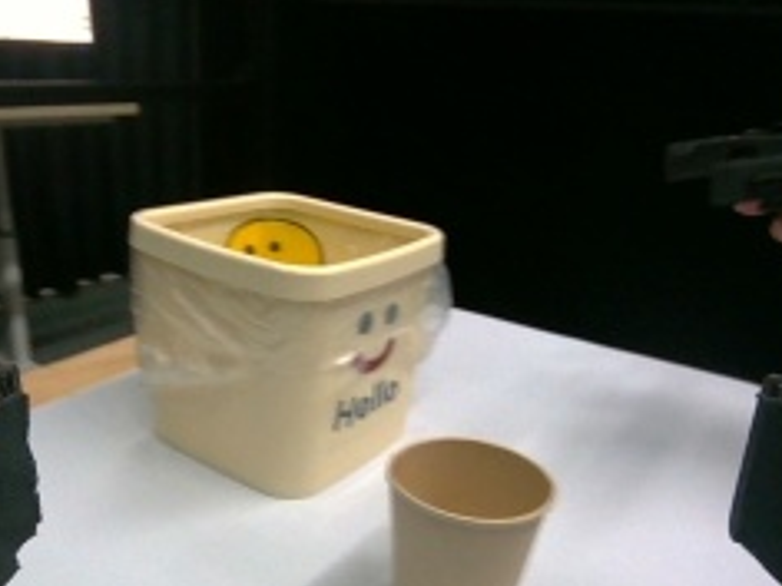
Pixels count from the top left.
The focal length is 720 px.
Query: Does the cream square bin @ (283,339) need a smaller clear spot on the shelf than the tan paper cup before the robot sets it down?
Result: no
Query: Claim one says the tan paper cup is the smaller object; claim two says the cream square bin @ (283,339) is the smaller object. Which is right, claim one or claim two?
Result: claim one
